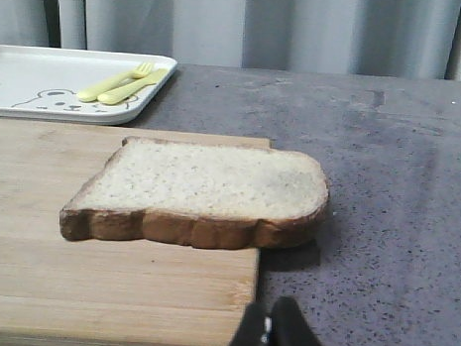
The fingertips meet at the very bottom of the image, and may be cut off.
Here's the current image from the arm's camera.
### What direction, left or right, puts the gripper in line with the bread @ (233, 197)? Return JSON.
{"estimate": "left"}

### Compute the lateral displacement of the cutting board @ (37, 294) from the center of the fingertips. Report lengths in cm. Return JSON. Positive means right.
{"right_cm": -10.4}

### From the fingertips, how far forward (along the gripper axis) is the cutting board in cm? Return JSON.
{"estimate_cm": 8.9}

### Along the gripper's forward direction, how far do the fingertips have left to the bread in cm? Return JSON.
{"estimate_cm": 15.8}

